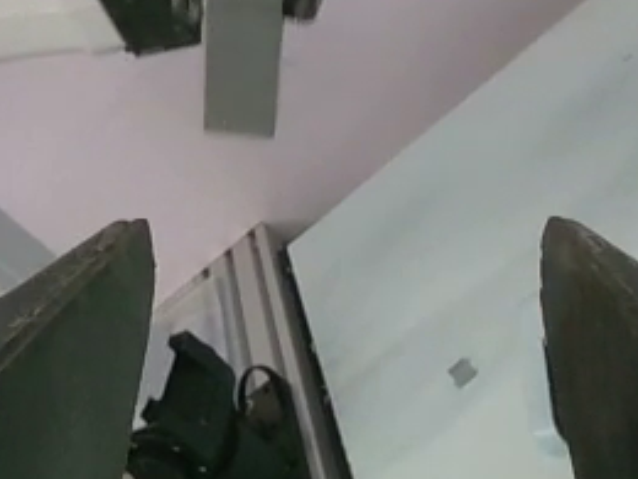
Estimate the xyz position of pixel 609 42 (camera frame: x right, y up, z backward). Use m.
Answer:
(0.233, 0.157, -0.747)

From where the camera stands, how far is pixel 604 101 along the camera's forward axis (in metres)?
0.708

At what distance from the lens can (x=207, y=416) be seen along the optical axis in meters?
0.612

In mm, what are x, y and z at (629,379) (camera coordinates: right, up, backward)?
(32, -14, -100)

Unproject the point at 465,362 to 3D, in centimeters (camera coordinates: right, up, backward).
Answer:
(9.7, -8.0, -64.7)

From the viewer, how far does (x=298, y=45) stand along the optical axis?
33.01 inches

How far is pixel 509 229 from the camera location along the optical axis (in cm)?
69.6

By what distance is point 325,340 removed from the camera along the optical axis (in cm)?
76.6

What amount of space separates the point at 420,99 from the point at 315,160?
0.115 meters

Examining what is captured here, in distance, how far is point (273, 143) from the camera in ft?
2.918

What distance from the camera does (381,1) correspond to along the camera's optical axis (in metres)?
0.825

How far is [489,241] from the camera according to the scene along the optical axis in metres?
0.704

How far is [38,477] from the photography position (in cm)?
9.7

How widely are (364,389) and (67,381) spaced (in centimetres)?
60.4
